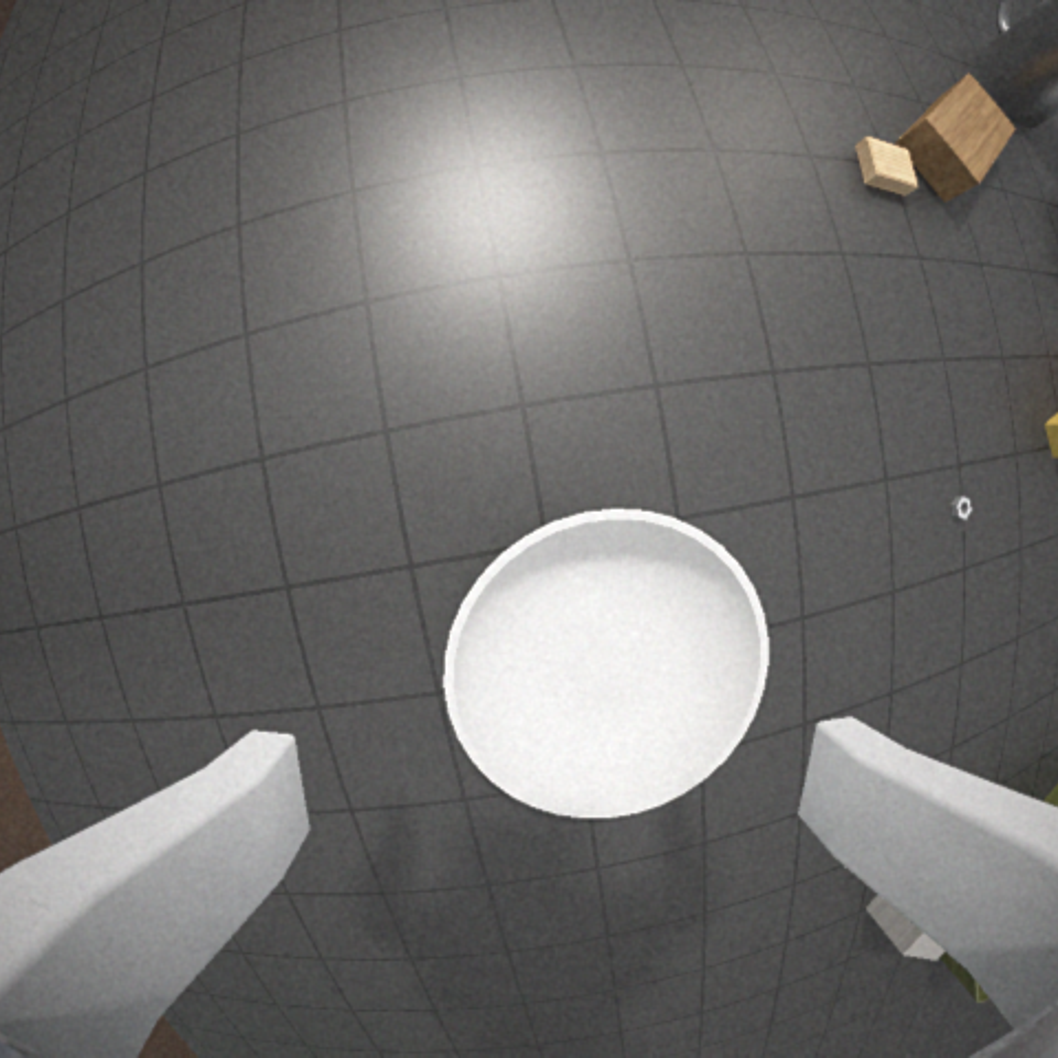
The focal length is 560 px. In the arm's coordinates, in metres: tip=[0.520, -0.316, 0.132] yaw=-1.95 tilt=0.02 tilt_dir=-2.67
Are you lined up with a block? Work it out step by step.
Block: pixel (887, 166)
Spot straight below the gripper: (531, 625)
Offset right in the picture ≈ 0.171 m
Offset up in the picture ≈ 0.211 m
Picture right, in the arm's axes = (cos(yaw), sin(yaw)) = (cos(-1.95), sin(-1.95)) = (-0.370, -0.929)
Picture up, in the arm's axes = (-sin(yaw), cos(yaw)) = (0.929, -0.370)
Move = offset right × picture right + offset up × picture up = 0.171 × (-0.370, -0.929) + 0.211 × (0.929, -0.370) = (0.133, -0.237) m
Goal = tip + move = (0.520, -0.316) + (0.133, -0.237) = (0.653, -0.553) m
Distance to move = √(0.133² + (-0.237)²) = 0.272 m
Lined up (within 0.02 m)? 0.272 ≥ 0.02, so no
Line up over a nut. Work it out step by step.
Nut: pixel (959, 508)
Spot straight below the gripper: (531, 625)
Offset right in the picture ≈ 0.209 m
Offset up in the picture ≈ 0.047 m
Picture right, in the arm's axes = (cos(yaw), sin(yaw)) = (cos(-1.95), sin(-1.95)) = (-0.370, -0.929)
Picture up, in the arm's axes = (-sin(yaw), cos(yaw)) = (0.929, -0.370)
Move = offset right × picture right + offset up × picture up = 0.209 × (-0.370, -0.929) + 0.047 × (0.929, -0.370) = (-0.034, -0.212) m
Goal = tip + move = (0.520, -0.316) + (-0.034, -0.212) = (0.486, -0.528) m
Distance to move = √((-0.034)² + (-0.212)²) = 0.215 m
Lined up to begin with (within 0.02 m)? 0.215 ≥ 0.02, so no
